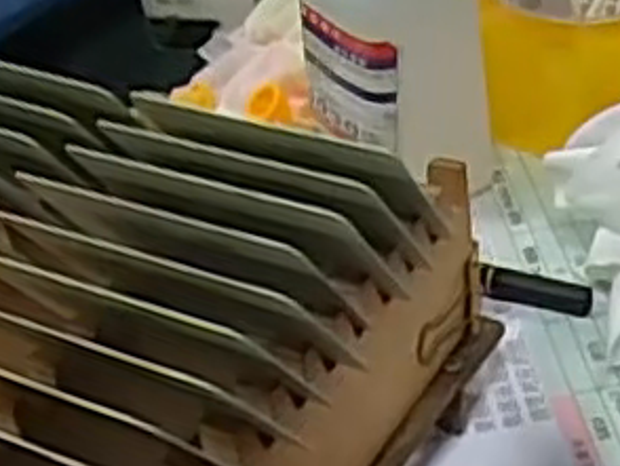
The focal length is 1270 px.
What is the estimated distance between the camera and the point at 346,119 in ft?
1.47

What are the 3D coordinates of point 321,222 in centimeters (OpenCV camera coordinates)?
(0.3, -0.3, 32.6)

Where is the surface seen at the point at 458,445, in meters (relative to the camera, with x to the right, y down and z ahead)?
(0.044, 0.063, 0.378)

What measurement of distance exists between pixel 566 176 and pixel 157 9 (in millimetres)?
245

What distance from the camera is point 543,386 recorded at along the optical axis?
391 millimetres

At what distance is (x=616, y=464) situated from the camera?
1.186 feet

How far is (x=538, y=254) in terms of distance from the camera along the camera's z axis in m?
0.45

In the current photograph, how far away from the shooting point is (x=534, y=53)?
1.568 feet

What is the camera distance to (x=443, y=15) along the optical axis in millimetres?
438

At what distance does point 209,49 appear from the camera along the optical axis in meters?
0.58

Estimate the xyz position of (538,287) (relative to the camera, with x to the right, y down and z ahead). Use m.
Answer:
(0.076, 0.018, 0.421)

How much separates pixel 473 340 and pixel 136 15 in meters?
0.28

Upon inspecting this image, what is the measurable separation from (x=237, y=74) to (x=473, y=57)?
12.5 centimetres

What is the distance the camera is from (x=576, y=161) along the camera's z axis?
419 millimetres

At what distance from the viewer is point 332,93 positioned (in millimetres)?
449

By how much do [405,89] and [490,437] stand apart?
12.9cm
